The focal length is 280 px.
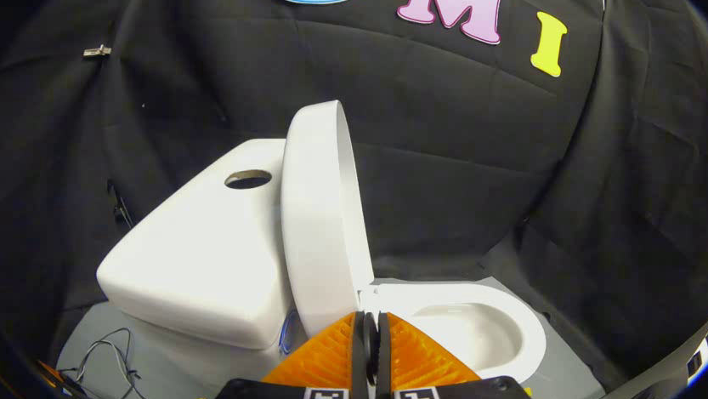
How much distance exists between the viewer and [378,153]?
813 millimetres

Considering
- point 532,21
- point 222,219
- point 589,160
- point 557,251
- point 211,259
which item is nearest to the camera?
point 211,259

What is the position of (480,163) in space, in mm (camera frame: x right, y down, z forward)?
(429, -141, 872)

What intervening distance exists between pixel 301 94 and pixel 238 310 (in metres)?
0.707

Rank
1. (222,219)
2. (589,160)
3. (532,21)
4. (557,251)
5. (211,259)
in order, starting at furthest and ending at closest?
(557,251), (589,160), (532,21), (222,219), (211,259)

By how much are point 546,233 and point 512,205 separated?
0.796 feet

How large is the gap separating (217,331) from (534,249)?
1.286 m

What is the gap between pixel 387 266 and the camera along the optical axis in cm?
105.2

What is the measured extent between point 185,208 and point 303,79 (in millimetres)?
620

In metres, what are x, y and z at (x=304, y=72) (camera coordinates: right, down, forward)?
(-0.138, -0.390, 0.671)

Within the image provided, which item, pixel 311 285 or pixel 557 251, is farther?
pixel 557 251

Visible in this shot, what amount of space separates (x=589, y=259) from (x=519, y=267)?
0.356 meters

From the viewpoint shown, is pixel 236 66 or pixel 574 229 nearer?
pixel 236 66

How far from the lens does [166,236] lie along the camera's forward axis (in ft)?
0.510

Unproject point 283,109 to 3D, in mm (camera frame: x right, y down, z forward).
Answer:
(-197, -284, 715)

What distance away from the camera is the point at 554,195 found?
0.965 meters

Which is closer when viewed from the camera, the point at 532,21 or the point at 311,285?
the point at 311,285

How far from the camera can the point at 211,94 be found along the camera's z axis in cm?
67.3

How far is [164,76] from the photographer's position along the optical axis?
616 mm

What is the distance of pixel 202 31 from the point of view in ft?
1.838

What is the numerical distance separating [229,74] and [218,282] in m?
0.737

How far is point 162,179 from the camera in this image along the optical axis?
81.8 centimetres

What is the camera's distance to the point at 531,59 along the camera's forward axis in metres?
0.695
